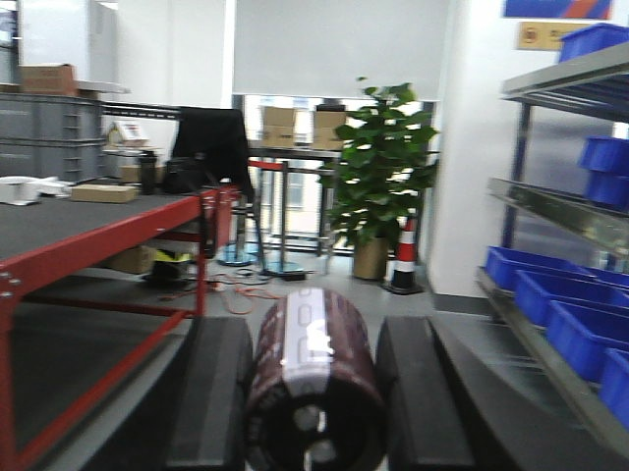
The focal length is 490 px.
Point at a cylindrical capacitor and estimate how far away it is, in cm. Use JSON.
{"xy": [315, 406], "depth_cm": 9.2}
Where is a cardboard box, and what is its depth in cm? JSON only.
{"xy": [99, 193], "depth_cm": 205.8}
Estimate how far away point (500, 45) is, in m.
2.581
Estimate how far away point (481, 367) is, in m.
0.092
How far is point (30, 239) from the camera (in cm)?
146.7
